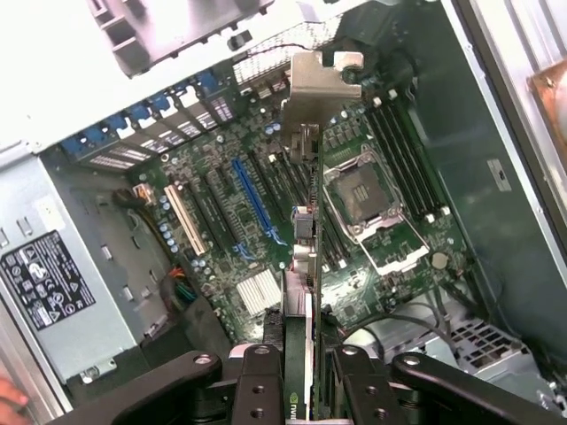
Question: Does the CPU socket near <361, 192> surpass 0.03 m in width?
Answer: yes

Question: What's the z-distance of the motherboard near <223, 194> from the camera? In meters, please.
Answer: around 0.408 m

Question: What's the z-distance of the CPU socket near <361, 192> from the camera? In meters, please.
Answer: around 0.410 m

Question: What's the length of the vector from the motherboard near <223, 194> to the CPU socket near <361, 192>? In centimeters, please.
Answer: around 16.1 cm

